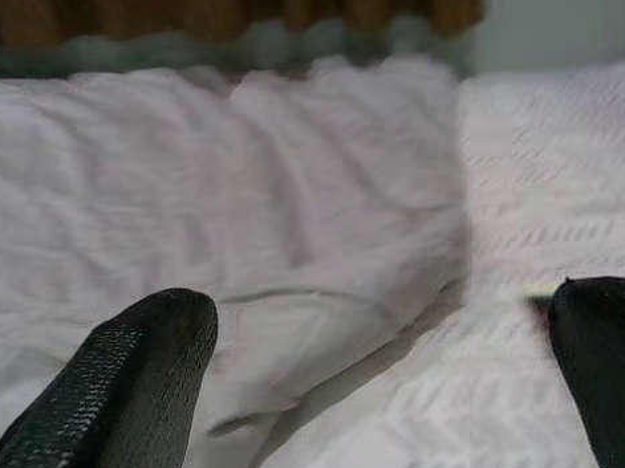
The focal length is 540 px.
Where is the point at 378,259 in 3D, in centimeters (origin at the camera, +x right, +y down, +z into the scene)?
(5.7, 2.2, 45.6)

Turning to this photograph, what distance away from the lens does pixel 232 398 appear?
14.37 inches

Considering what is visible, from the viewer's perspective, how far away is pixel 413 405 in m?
0.417

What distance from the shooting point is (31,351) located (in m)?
0.436

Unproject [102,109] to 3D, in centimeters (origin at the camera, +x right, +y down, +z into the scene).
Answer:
(-36.1, -21.4, 96.3)

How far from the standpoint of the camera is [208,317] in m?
0.105

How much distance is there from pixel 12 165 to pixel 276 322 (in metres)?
0.600

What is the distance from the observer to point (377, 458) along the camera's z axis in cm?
38.3

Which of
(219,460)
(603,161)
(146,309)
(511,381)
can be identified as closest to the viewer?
(146,309)

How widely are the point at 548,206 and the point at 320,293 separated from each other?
1.200ft

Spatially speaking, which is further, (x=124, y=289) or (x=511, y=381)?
(x=124, y=289)

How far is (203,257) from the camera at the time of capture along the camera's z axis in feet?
1.945

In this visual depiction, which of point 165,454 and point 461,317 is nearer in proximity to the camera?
point 165,454

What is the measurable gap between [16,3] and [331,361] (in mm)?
924

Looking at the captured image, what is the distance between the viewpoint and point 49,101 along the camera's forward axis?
99.7cm

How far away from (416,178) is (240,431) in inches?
16.35

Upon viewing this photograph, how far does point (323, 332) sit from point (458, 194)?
1.060 feet

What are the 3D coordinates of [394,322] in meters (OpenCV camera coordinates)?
(0.068, 0.074, 0.442)

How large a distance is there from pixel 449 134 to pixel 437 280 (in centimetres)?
39.8

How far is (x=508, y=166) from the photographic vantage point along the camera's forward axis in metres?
0.743

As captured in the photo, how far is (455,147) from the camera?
785 mm

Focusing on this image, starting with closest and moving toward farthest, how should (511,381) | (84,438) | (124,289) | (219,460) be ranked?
(84,438)
(219,460)
(511,381)
(124,289)
